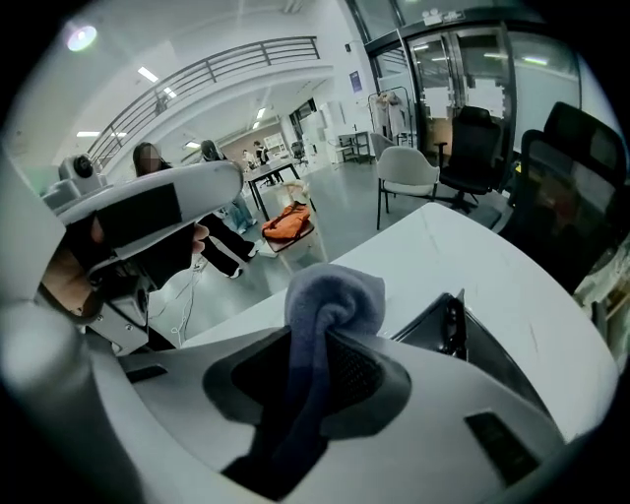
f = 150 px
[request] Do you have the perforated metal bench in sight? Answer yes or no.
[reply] no
[request] Where in the image can you see any cloth?
[reply] (333, 301)
